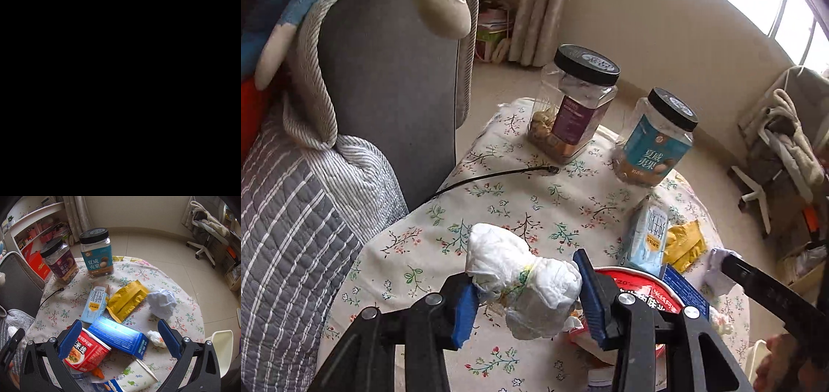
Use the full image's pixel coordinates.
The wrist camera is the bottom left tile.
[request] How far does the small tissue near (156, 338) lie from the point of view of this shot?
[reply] 18.3 centimetres.
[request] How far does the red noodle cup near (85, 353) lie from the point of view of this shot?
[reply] 14.2 centimetres.
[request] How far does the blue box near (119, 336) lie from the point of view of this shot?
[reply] 17.5 centimetres.
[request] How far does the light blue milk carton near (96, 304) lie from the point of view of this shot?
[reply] 23.3 centimetres.
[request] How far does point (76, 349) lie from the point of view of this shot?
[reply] 14.3 centimetres.
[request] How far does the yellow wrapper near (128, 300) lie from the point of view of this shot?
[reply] 25.0 centimetres.
